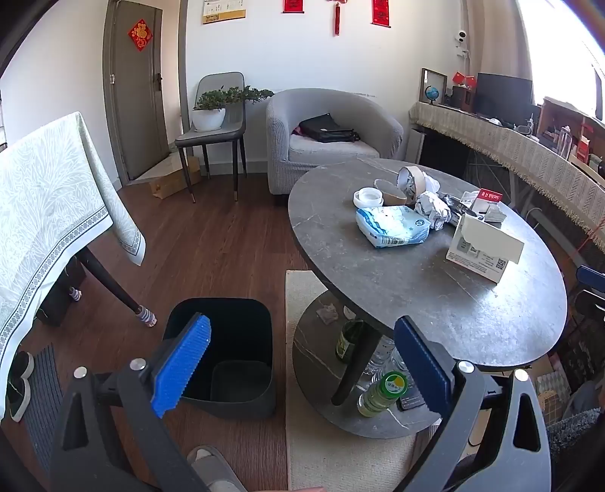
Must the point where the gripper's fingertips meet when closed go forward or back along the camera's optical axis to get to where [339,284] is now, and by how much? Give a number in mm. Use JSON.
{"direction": "forward", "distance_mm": 58}

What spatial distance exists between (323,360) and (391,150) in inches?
41.00

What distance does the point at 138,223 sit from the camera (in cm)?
120.0

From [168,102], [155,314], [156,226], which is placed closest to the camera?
[155,314]

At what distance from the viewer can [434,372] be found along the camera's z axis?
2.60 inches

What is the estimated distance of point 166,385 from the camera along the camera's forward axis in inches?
2.49

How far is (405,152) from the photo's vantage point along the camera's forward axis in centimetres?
158.8

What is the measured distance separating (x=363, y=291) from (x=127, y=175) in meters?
2.466

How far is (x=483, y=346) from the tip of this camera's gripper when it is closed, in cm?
15.5

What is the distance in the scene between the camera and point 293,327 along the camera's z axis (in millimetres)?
725

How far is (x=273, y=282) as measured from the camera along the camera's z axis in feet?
2.888

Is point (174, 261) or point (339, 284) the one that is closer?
point (339, 284)

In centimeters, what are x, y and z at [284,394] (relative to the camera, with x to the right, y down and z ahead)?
(-4.5, 39.5, 55.0)

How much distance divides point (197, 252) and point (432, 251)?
1000 millimetres

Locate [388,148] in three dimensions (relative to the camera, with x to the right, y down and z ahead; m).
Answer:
(0.453, -0.530, 1.059)

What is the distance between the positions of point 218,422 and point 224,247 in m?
0.751

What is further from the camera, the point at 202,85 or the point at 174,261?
the point at 202,85

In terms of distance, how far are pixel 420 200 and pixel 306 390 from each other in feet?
1.455

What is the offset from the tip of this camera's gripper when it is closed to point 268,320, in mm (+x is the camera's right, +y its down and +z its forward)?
(-66, 109, 331)

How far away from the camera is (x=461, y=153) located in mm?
1328

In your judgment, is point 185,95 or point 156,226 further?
point 185,95

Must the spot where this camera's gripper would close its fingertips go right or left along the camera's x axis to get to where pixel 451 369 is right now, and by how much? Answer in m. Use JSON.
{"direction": "right", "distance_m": 0.055}

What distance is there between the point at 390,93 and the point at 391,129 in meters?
0.698

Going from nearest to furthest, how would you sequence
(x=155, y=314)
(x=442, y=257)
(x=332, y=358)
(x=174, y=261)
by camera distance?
1. (x=442, y=257)
2. (x=332, y=358)
3. (x=155, y=314)
4. (x=174, y=261)

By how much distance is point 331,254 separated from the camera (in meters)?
0.218

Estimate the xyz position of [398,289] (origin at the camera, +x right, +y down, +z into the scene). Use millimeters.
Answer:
(83, 33, 184)

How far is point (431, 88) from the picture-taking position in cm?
120.8
